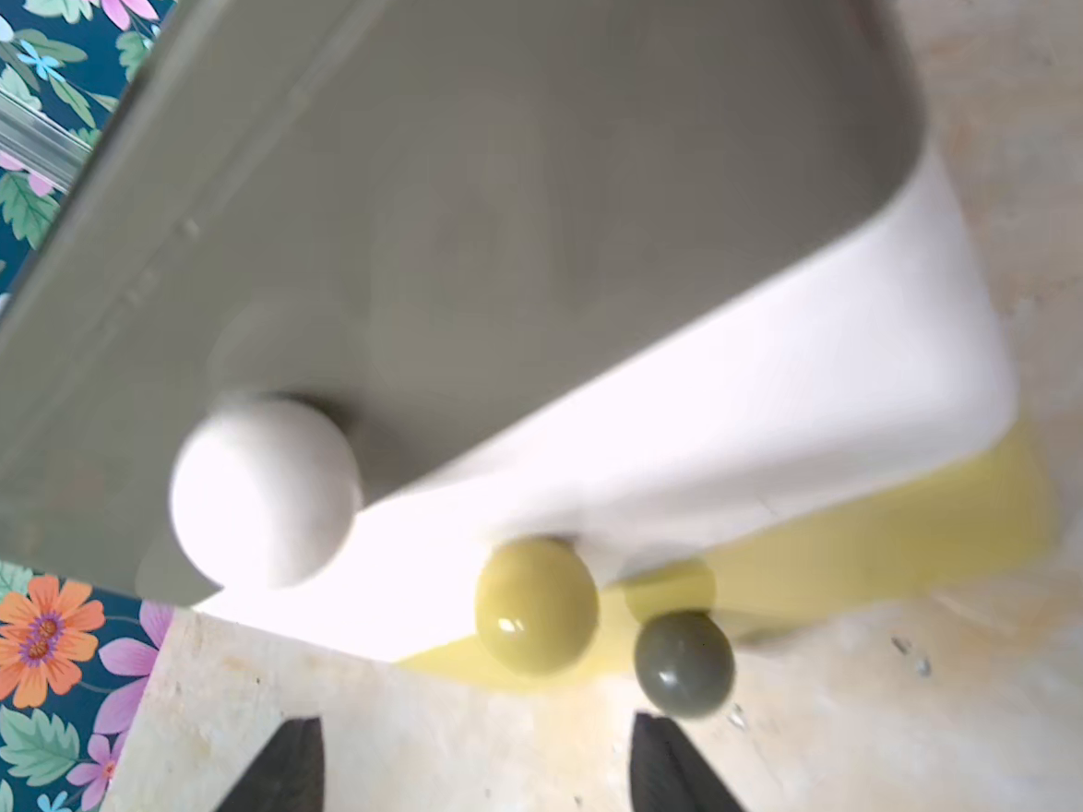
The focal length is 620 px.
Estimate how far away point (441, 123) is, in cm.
6.4
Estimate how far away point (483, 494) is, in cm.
12.5
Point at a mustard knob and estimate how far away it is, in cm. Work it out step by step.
Position in the image: (534, 607)
Endpoints: (474, 607), (599, 607)
Size in pixels = 599 − 474 = 125 px
Real size ≈ 2.7 cm
Distance = focal length × real size ÷ size in pixels = 620 × 2.7 ÷ 125 = 13.4 cm
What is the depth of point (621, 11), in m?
0.06
